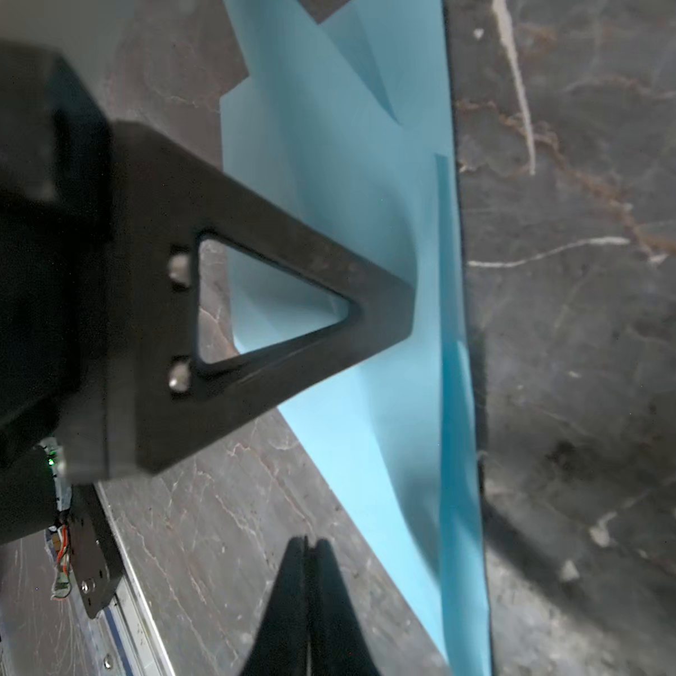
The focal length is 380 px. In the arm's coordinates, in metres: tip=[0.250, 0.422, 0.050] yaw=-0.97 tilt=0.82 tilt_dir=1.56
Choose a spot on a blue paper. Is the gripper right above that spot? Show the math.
Blue paper: pixel (338, 118)
Spot straight below the gripper: (382, 501)
Error right in the image ≈ -0.014 m
Error up in the image ≈ 0.118 m
Image right, in the arm's axes = (cos(yaw), sin(yaw)) = (cos(-0.97), sin(-0.97)) = (0.565, -0.825)
Image up, in the arm's axes = (-sin(yaw), cos(yaw)) = (0.825, 0.565)
Move = error right × image right + error up × image up = -0.014 × (0.565, -0.825) + 0.118 × (0.825, 0.565) = (0.089, 0.078) m
Goal = tip + move = (0.250, 0.422) + (0.089, 0.078) = (0.339, 0.500) m
Length of the move = √(0.089² + 0.078²) = 0.118 m
Lined up (within 0.02 m)? 0.118 ≥ 0.02, so no
